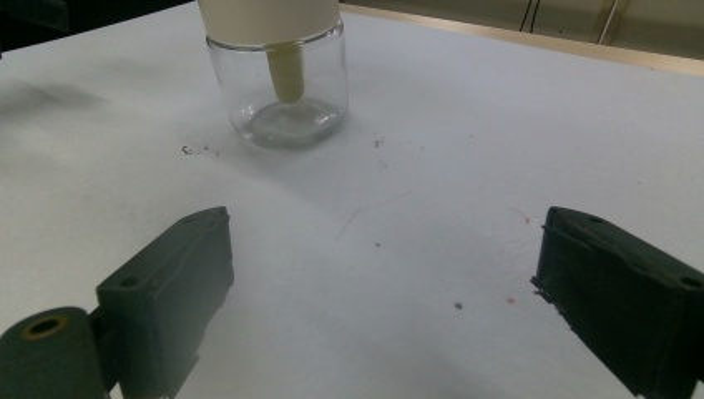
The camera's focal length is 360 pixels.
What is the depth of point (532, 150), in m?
0.23
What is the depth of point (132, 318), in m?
0.06
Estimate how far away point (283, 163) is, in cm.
23.0
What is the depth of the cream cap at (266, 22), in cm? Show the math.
Physical span: about 7.2 cm
Opposite edges: (205, 22), (336, 22)
Span in pixels = 336 - 205 = 131 px
Depth = focal length * physical span / span in pixels = 360 * 7.2 / 131 = 19.8 cm
